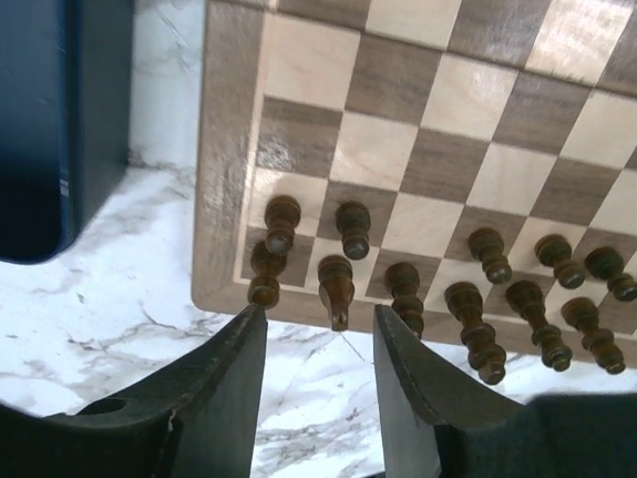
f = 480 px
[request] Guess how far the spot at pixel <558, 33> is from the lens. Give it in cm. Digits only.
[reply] 17.0
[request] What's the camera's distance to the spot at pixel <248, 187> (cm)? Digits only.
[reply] 20.5
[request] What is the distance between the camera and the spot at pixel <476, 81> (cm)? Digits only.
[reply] 17.9
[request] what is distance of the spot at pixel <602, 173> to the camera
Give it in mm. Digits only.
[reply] 200
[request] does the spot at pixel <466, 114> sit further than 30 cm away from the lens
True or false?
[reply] false
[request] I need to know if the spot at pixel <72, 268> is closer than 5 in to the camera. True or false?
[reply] false
